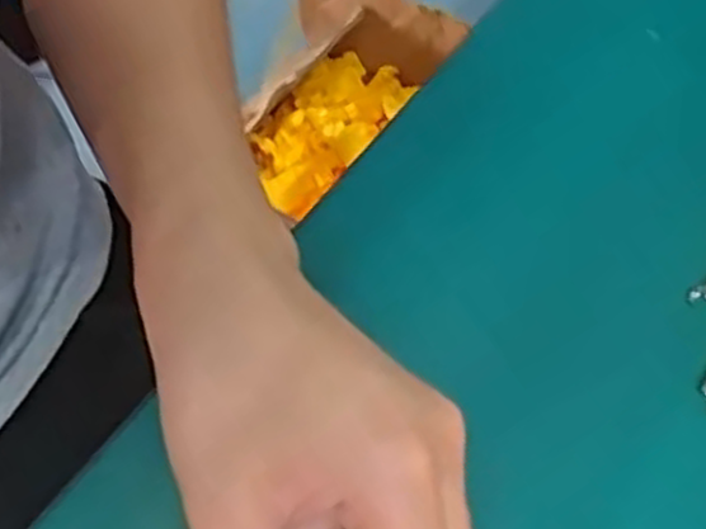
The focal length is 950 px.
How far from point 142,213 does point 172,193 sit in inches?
0.55

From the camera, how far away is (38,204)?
0.369m

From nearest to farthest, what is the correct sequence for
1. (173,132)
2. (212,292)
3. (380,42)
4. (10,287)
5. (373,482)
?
(373,482) → (212,292) → (173,132) → (10,287) → (380,42)

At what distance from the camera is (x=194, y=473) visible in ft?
0.740

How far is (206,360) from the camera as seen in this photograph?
23.3 cm

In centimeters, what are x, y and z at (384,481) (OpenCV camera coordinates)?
(0.7, 4.9, 21.3)

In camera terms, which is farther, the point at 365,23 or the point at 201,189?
the point at 365,23

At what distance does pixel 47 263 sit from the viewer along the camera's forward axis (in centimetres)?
36.4

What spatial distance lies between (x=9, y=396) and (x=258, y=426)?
156 millimetres

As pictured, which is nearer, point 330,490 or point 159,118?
point 330,490

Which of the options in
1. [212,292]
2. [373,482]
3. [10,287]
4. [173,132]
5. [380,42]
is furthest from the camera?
[380,42]

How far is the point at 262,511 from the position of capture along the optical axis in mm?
224

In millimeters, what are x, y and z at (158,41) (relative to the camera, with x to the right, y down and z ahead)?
(-65, -74, 316)

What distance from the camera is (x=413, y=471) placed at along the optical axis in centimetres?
21.3

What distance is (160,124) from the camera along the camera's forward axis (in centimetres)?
28.8

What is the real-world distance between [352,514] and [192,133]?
0.128 meters

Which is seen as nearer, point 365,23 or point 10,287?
point 10,287

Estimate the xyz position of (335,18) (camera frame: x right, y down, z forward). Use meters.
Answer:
(-0.017, -0.246, 0.941)

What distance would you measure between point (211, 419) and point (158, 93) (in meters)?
0.118

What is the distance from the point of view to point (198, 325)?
0.239 meters

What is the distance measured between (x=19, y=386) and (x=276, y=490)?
0.157 metres

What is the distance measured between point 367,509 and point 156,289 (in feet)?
0.275

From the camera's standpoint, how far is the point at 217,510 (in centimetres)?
22.2
